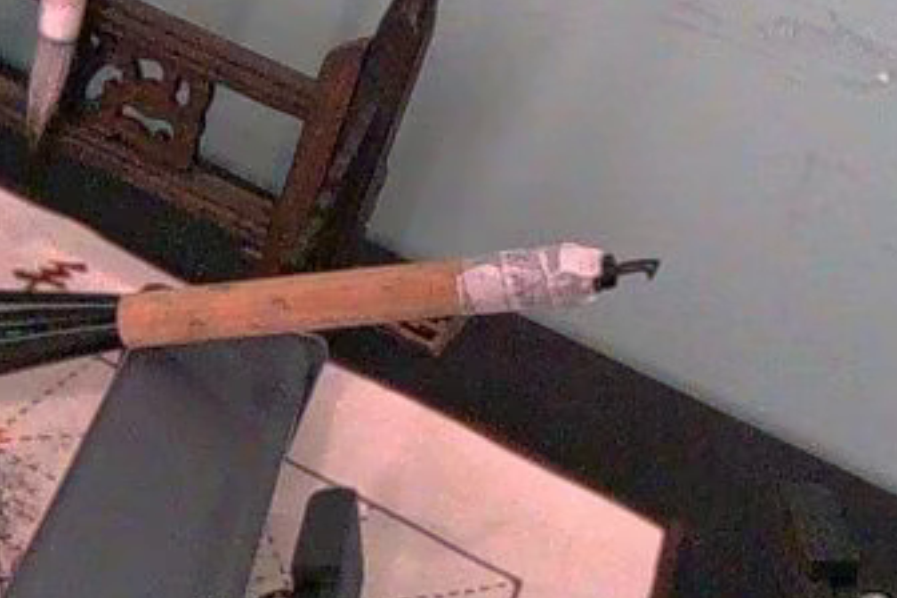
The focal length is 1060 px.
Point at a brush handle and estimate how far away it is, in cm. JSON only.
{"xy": [556, 273], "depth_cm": 23.9}
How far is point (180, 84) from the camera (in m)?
0.329
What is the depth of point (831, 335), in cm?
42.5
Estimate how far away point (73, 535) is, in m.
0.205
